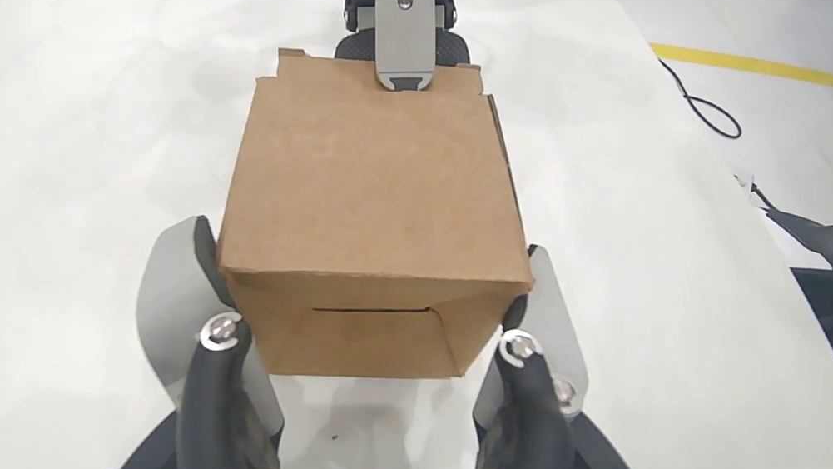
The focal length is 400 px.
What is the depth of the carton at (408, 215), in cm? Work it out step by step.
Physical size ≈ 7.9 cm
Edges: (226, 211), (521, 218)
Size in pixels = √((521 − 226)² + (218 − 211)²) = 295 px
Depth = focal length × physical size / size in pixels = 400 × 7.9 / 295 = 10.7 cm
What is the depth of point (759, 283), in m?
0.216
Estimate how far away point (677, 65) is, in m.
1.431
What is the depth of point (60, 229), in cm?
18.3
